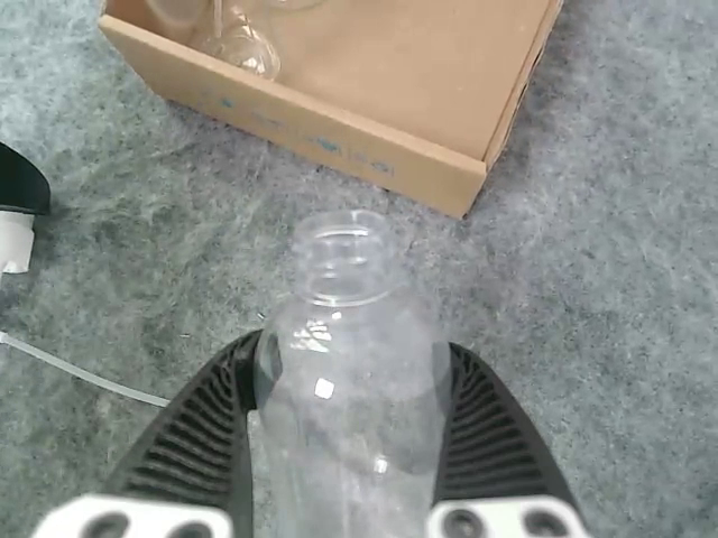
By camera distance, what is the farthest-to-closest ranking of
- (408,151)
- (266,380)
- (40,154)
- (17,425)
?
(40,154) → (17,425) → (408,151) → (266,380)

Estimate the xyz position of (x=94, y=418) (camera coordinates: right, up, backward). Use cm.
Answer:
(-11.6, -6.3, -21.5)

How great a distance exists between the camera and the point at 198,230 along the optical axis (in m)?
0.23

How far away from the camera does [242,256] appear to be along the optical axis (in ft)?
0.75

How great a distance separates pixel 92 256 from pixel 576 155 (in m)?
0.23

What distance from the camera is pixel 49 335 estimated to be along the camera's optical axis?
0.22m

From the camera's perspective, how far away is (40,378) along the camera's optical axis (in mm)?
218

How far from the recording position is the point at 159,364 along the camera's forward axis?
0.22 meters

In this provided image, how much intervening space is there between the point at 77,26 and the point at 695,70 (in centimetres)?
31.3

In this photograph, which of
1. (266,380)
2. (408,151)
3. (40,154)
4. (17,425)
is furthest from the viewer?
(40,154)

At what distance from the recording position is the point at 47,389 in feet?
0.71

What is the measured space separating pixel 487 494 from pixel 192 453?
2.01 inches

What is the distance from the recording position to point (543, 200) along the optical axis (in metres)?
0.24

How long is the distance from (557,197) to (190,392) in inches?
7.55

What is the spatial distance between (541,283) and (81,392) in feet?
0.68

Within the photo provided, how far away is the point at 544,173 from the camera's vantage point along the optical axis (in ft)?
0.79

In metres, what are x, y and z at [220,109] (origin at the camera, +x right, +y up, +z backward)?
(-0.067, 0.072, -0.227)

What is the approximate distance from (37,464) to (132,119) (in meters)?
0.16

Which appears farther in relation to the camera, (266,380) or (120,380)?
(120,380)

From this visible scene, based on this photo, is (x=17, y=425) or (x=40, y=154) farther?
(x=40, y=154)

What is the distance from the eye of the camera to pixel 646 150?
0.794ft

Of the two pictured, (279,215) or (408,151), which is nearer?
(408,151)

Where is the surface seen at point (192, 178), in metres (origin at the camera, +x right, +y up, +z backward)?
(-0.084, 0.043, -0.238)
